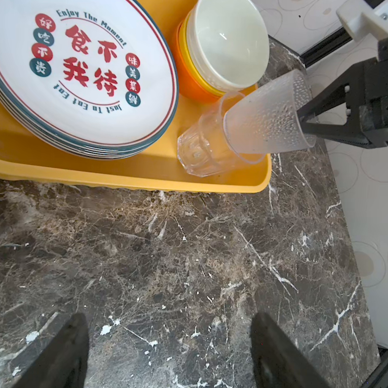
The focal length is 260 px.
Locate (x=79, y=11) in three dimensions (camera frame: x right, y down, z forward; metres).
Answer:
(-0.126, -0.186, 0.260)

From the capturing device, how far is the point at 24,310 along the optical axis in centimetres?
20.2

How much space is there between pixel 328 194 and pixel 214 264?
0.406 meters

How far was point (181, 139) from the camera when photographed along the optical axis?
13.25 inches

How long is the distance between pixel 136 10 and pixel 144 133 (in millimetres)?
149

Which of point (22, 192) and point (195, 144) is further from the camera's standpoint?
point (195, 144)

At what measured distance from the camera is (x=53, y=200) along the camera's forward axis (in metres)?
0.233

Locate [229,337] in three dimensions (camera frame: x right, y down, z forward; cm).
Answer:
(4.4, 17.2, 34.1)

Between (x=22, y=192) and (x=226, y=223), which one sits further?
(x=226, y=223)

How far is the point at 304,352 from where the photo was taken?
0.435 meters

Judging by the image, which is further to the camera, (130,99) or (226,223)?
(226,223)

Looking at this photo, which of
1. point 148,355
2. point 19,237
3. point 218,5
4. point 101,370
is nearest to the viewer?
point 19,237

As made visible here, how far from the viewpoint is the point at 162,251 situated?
0.302 m

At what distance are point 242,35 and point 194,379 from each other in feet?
1.317

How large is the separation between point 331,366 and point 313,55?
0.707m

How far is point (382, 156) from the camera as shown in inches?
26.12

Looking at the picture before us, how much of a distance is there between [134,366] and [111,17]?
0.354 meters

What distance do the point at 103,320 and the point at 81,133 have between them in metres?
0.168

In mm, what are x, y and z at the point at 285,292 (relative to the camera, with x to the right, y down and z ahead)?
(145, 149, 438)

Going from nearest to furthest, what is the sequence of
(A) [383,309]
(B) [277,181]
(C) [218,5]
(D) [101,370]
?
(D) [101,370] → (C) [218,5] → (B) [277,181] → (A) [383,309]

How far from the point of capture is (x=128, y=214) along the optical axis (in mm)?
282

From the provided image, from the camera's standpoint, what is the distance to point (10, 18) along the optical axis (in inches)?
8.16

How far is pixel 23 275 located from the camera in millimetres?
206
